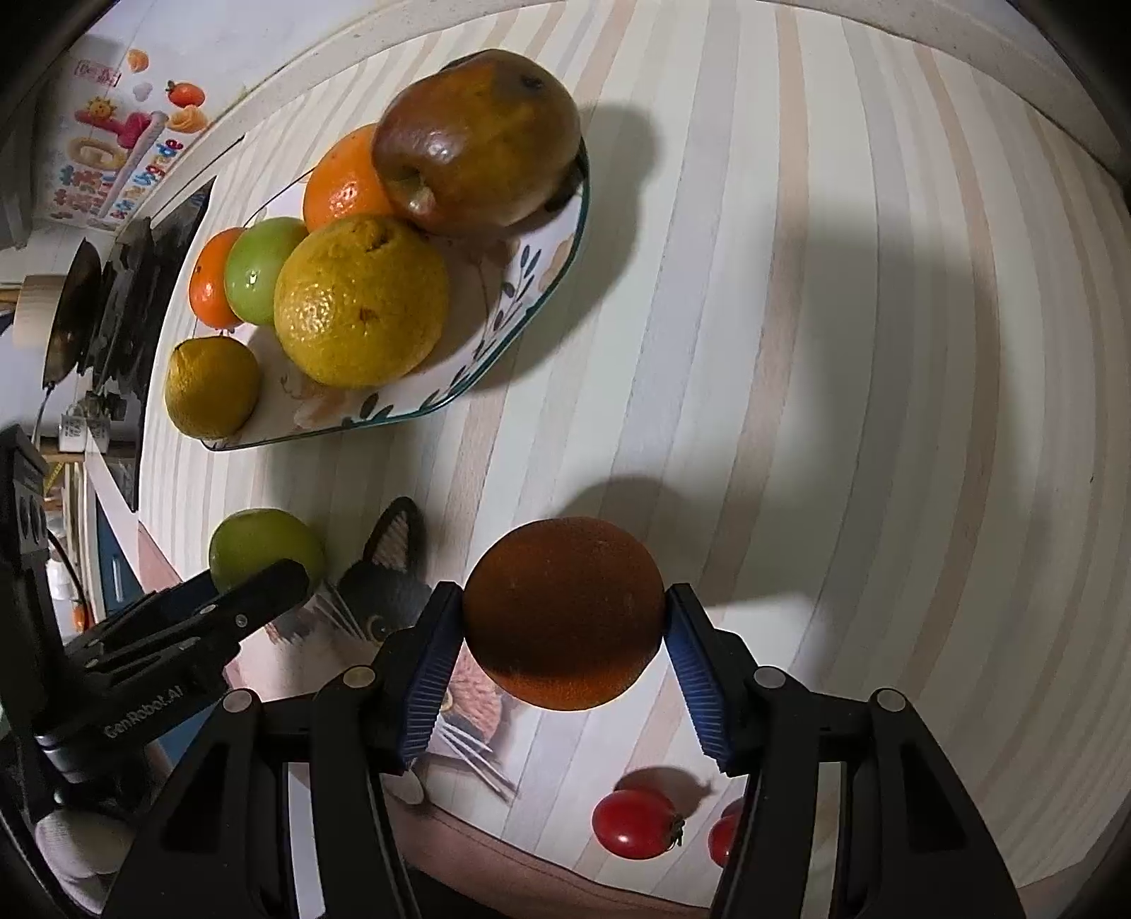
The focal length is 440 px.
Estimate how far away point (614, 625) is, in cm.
9.2
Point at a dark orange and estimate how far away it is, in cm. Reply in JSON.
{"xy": [565, 611], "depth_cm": 9.2}
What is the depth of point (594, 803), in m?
0.140
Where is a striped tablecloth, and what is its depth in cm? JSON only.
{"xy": [849, 353], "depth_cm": 11.4}
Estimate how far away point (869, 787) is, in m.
0.044
